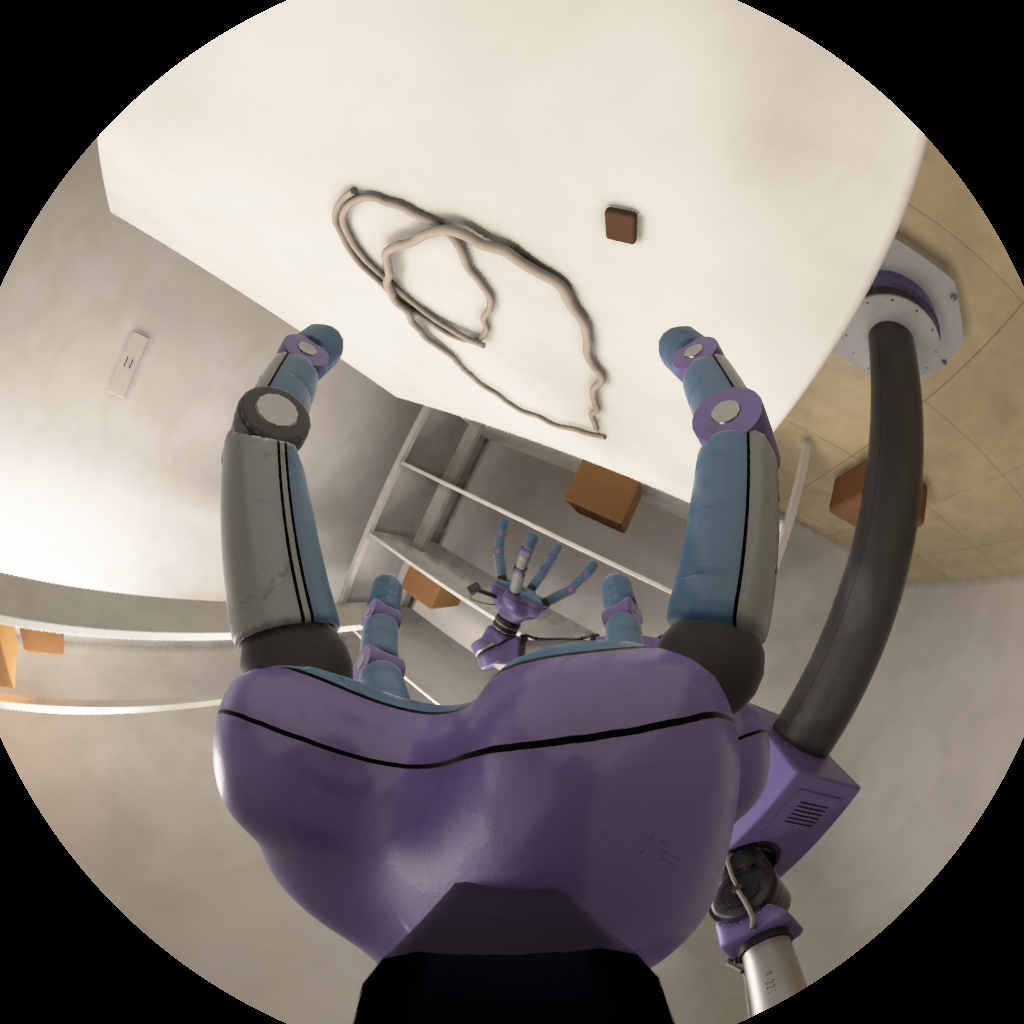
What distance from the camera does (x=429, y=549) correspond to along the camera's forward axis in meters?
2.416

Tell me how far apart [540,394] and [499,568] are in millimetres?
380

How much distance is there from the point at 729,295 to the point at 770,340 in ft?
0.193

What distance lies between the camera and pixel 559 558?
9.010 ft

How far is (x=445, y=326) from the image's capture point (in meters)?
0.479

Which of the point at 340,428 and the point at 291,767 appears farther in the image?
the point at 340,428

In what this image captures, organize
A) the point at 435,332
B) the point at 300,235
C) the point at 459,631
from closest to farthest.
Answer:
the point at 300,235, the point at 435,332, the point at 459,631

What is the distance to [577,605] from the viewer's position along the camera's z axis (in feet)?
8.587

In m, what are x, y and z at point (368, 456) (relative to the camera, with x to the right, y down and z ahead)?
(-1.161, -0.449, 2.537)

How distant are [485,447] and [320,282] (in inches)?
91.44

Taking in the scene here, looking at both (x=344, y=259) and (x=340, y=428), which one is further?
(x=340, y=428)

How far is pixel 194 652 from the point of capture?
1506 millimetres

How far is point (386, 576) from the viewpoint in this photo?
0.211m

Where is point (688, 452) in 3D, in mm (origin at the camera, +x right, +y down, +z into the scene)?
(317, -107, 543)

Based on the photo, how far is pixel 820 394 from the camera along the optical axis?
2.895ft

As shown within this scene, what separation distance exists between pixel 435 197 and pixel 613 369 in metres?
0.310

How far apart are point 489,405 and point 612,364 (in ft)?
1.681

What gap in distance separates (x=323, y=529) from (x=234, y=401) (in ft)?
4.137

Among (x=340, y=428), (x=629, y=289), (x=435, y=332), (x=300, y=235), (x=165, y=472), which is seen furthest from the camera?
(x=340, y=428)

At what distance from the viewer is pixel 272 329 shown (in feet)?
4.692

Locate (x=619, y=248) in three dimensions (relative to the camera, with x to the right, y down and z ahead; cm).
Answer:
(8.9, -21.9, 21.0)

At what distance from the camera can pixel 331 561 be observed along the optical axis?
259.1 cm
